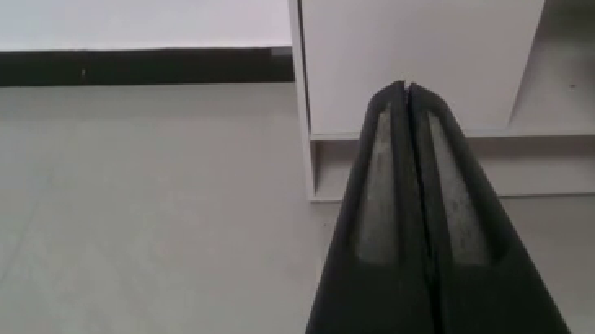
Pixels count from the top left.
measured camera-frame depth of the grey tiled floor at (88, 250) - 683 mm.
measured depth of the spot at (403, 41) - 493 mm.
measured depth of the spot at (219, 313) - 619 mm.
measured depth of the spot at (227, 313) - 618 mm.
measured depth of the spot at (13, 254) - 687 mm.
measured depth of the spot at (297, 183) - 723 mm.
